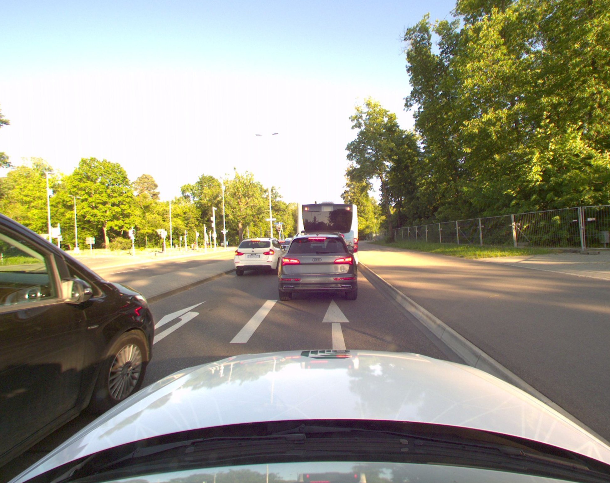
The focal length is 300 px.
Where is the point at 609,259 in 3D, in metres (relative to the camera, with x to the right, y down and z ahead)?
(10.58, 0.62, 9.88)

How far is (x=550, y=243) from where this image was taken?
1565cm

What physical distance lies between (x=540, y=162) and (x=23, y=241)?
20.1 metres

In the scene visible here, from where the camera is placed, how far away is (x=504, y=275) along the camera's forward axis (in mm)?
8263

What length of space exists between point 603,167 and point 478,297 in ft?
40.5

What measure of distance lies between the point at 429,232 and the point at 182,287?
2871cm

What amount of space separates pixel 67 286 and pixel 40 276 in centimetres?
23

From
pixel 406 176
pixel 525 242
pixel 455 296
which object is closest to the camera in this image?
pixel 455 296

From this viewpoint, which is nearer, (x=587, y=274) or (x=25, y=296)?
(x=25, y=296)

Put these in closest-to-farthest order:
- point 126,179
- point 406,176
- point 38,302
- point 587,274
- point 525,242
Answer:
point 38,302, point 587,274, point 525,242, point 406,176, point 126,179

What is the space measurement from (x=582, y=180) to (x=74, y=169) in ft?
274

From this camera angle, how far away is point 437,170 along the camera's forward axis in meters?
27.8

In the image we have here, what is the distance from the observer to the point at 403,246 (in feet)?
88.5

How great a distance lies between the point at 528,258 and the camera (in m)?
12.1

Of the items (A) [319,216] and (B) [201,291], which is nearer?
(B) [201,291]

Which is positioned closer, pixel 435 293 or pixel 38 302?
pixel 38 302

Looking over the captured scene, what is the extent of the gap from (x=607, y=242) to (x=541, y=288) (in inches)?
459

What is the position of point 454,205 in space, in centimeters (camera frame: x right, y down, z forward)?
(1335, -314, 2605)

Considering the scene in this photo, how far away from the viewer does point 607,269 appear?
816 cm

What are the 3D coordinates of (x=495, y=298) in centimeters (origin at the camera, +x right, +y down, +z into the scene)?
(377, 110, 577)

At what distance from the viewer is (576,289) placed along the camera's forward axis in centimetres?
599

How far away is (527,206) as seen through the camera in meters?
15.3

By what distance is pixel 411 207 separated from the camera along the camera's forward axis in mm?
37681
